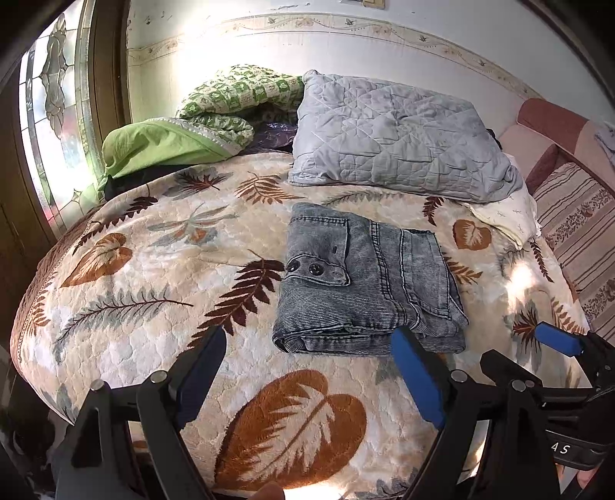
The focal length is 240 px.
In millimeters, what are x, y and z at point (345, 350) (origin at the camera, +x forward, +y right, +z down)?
(223, 39, 86)

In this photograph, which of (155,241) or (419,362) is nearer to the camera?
(419,362)

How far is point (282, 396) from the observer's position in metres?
0.193

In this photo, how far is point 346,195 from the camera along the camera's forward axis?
49.9cm

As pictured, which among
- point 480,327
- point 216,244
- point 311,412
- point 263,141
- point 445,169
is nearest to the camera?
point 311,412

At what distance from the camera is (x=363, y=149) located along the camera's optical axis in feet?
1.565

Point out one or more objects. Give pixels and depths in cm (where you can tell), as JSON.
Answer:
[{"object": "stained-glass window", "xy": [57, 115]}, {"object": "pants", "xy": [365, 285], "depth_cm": 23.9}, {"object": "puffy grey quilted pillow", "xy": [400, 134], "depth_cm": 46.9}, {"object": "green checked blanket", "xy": [238, 96], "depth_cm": 49.6}, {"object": "plush quilted bedspread", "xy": [154, 307], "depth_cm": 24.5}, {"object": "smooth lime-green cushion", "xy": [157, 144], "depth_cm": 44.8}]

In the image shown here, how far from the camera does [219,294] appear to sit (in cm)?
27.5

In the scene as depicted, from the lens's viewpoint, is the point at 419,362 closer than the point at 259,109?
Yes

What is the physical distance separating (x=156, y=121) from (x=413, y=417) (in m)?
0.734

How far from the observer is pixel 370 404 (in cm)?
19.0

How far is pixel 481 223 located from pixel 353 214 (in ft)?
1.365

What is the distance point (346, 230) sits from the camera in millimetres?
307

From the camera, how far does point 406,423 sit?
0.572 feet

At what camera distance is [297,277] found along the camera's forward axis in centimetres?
23.3

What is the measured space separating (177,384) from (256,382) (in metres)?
0.151

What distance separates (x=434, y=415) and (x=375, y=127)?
0.577m

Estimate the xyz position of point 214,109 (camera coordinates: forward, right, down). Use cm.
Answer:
(49.5, -24.6, -41.3)
